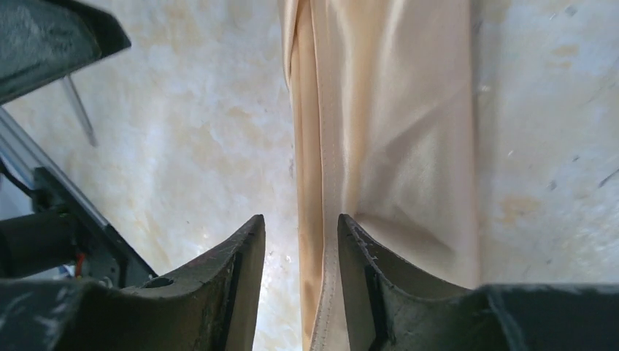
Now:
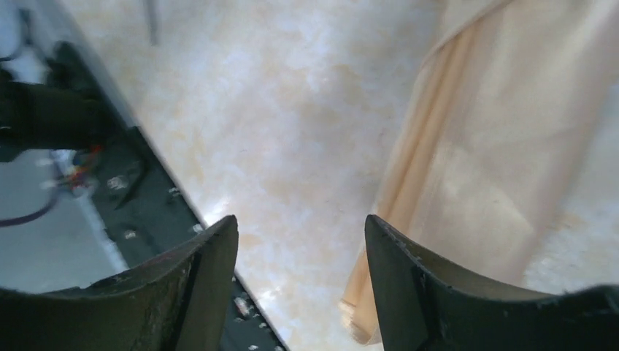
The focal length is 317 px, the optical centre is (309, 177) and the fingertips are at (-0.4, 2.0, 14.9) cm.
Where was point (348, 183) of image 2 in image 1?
[282, 229]
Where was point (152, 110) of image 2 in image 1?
[113, 206]
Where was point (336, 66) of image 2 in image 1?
[229, 112]
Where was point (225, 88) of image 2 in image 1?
[156, 167]
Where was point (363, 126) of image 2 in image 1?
[273, 164]
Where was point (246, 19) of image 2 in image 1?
[148, 95]
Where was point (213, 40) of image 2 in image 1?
[132, 125]
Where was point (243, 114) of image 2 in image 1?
[176, 186]
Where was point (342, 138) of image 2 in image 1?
[260, 183]
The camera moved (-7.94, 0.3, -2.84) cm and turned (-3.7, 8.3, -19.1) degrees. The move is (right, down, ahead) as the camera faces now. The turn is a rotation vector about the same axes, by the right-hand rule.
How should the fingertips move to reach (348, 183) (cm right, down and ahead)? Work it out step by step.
Same point in image 1: (282, 229)
Lens distortion: small
With the camera's turn undone = (282, 229) rotated by (3.7, -8.3, 19.1) degrees = (223, 190)
Shift in x = 223 − 348 = -125 px
Pixels from centre = 223 − 309 = -86 px
Depth = (focal length × move right − pixels from centre × move ahead) ÷ shift = (317 × (-7.94) − (-86) × (-2.84)) ÷ (-125) = (-2516.98 − 244.24) ÷ (-125) = -2761.22 ÷ (-125) = 22.1 cm
Right of the camera = (x − centre x) × depth ÷ focal length = (348 − 309) × 22.1 ÷ 317 = 2.7 cm
Down from the camera = (y − centre y) × depth ÷ focal length = (183 − 177) × 22.1 ÷ 317 = 0.4 cm
Offset = (right, down, depth) − fingertips = (2.7, 0.4, 22.1) − (-0.4, 2.0, 14.9) = (3.1, -1.6, 7.2) cm
Is that point where the fingertips would close? no
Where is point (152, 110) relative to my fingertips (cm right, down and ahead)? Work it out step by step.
Same point in image 1: (113, 206)
Lens distortion: small
With the camera's turn undone = (113, 206) rotated by (3.7, -8.3, 19.1) degrees = (48, 107)
Shift in x = 48 − 152 = -104 px
Pixels from centre = 48 − 309 = -261 px
Depth = (focal length × move right − pixels from centre × move ahead) ÷ shift = (317 × (-7.94) − (-261) × (-2.84)) ÷ (-104) = (-2516.98 − 741.24) ÷ (-104) = -3258.22 ÷ (-104) = 31.3 cm
Right of the camera = (x − centre x) × depth ÷ focal length = (152 − 309) × 31.3 ÷ 317 = -15.5 cm
Down from the camera = (y − centre y) × depth ÷ focal length = (110 − 177) × 31.3 ÷ 317 = -6.6 cm
Offset = (right, down, depth) − fingertips = (-15.5, -6.6, 31.3) − (-0.4, 2.0, 14.9) = (-15.1, -8.6, 16.4) cm
Is that point where the fingertips would close? no
